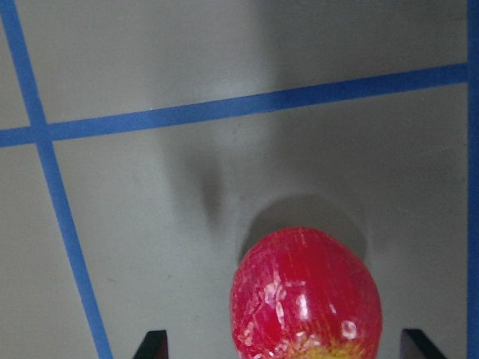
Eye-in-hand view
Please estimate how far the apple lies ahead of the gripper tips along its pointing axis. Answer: 0.010 meters.
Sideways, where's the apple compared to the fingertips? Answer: 0.010 meters to the right.
